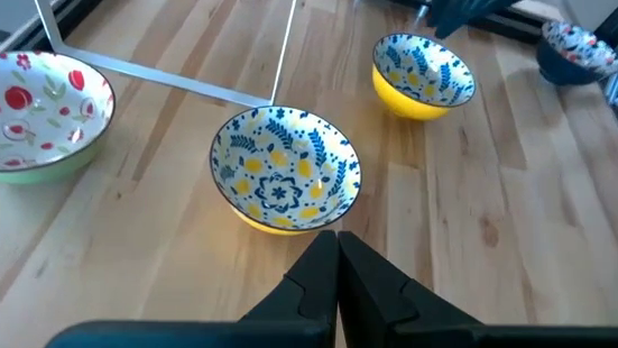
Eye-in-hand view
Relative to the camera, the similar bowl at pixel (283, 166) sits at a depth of 336 mm.
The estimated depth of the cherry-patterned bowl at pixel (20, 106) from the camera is 300 mm.
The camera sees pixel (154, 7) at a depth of 454 mm.
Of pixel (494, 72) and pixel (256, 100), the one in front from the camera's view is pixel (256, 100).
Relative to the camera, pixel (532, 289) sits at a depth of 332 mm.
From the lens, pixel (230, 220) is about 305 mm away.
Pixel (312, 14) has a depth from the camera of 528 mm.
